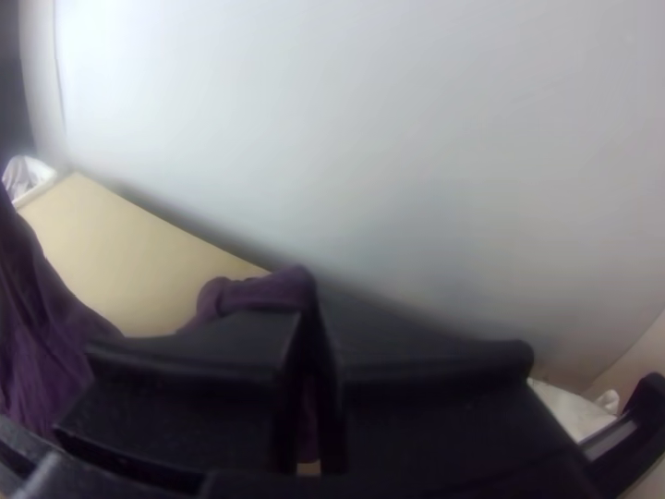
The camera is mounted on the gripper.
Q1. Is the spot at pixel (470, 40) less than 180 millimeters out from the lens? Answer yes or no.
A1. No.

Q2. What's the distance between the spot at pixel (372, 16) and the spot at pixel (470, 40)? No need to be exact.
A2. 138 millimeters.

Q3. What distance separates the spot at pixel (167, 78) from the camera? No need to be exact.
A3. 513 millimeters.

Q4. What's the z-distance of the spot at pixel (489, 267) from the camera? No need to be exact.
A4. 513 millimeters.

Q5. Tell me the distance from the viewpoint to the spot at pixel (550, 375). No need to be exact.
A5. 609 millimeters.

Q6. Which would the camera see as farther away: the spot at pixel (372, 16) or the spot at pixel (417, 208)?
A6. The spot at pixel (417, 208).

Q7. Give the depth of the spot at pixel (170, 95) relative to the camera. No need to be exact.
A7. 537 millimeters.

